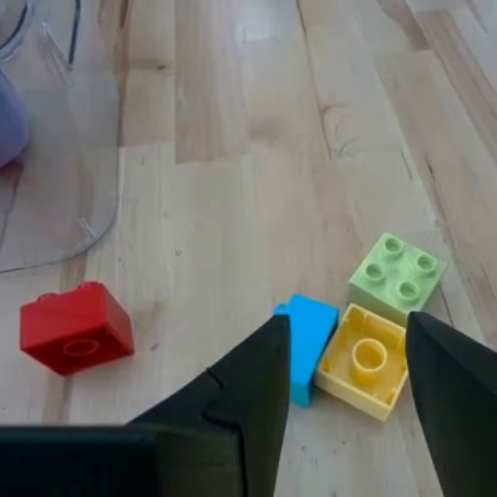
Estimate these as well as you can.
Prompt: If the camera pans steadily, which direction, left or right, makes the light green block at x=394, y=282 drop out of view soonest?
Response: left

Prompt: If a laser dot intended for the light green block at x=394, y=282 fell on the red block at x=75, y=322, would the dot be off to the left or right of where it should be?
Response: left

Prompt: Of the two upright gridlines in a rule-of-thirds overlay, which one, right or left, is closer to the red block at x=75, y=322?
Response: left

Prompt: Which side should I shove the yellow plastic block at x=363, y=366 from, left or right, so it slides out of the frame across the closer side edge?
Response: left

Prompt: If this photo were flipped upside down, would the light green block at x=394, y=282 appear below the yellow plastic block at x=363, y=366?
Response: yes

